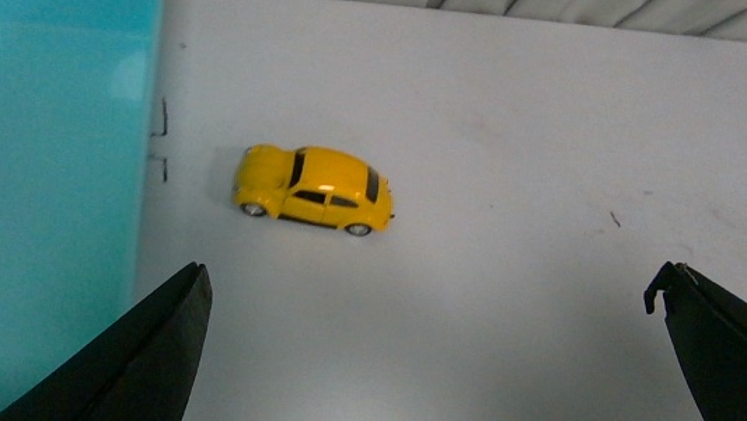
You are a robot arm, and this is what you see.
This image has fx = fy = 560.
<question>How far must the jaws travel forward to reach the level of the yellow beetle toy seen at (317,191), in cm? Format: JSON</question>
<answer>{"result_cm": 20.8}</answer>
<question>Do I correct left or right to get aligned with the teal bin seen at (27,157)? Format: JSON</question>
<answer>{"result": "left"}</answer>
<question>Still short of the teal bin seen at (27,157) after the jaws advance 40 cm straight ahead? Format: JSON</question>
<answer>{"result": false}</answer>
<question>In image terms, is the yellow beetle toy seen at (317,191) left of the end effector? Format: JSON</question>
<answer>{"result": true}</answer>
